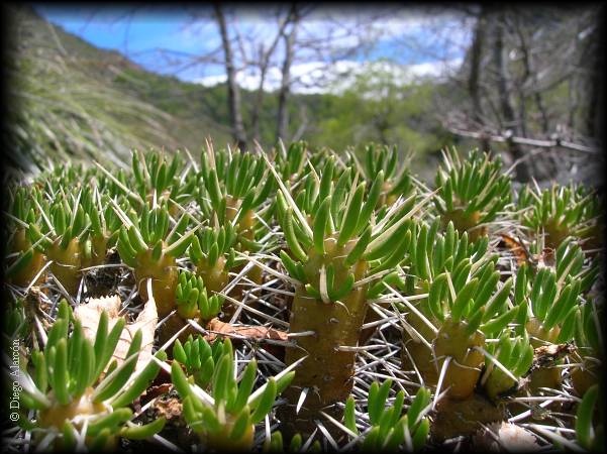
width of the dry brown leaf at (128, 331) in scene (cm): 1.3
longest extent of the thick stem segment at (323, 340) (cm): 3.0
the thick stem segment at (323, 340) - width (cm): 1.0
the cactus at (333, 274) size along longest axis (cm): 4.0
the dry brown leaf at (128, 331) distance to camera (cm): 10.7
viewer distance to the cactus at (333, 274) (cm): 10.3
